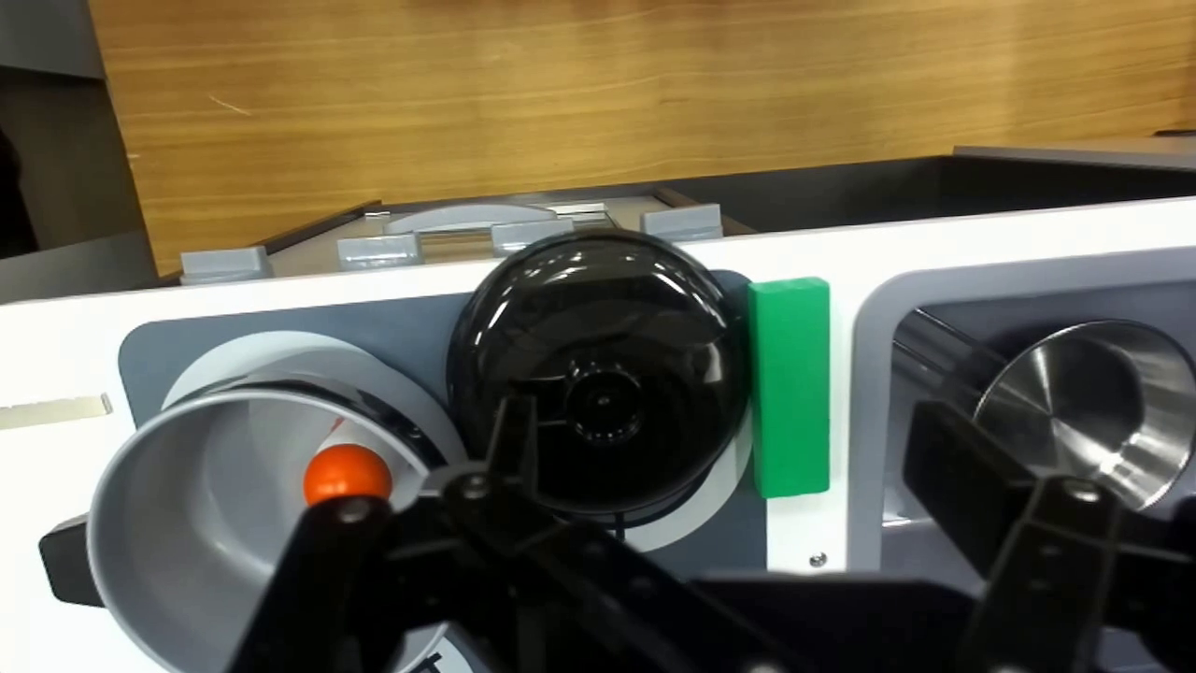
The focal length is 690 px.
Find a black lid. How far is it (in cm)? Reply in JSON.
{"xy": [578, 299], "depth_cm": 26.1}
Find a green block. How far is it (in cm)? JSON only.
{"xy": [792, 388], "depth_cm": 27.4}
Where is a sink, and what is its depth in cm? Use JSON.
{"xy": [868, 450], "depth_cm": 29.9}
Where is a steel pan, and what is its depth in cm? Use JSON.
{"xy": [1064, 412], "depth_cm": 36.9}
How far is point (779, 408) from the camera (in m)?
0.28
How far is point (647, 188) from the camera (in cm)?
72.5
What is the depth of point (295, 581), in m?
0.09
